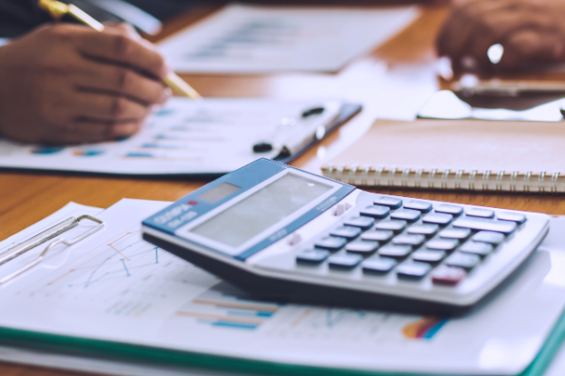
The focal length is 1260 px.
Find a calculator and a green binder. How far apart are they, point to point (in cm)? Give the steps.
Calculator: at (343, 242), depth ≈ 57.8 cm
Green binder: at (284, 371), depth ≈ 52.6 cm
Offset in the image plane ≈ 5.4 cm
Depth offset = 57.8 − 52.6 = 5.2 cm
Distance = √(offset in the image plane² + depth offset²) = √(5.4² + 5.2²) = 7.5 cm
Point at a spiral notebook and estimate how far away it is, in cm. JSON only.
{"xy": [490, 154], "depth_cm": 72.7}
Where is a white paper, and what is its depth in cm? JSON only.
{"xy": [275, 332], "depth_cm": 54.8}
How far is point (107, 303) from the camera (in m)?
0.582
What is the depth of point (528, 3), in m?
0.972
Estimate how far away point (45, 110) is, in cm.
81.5
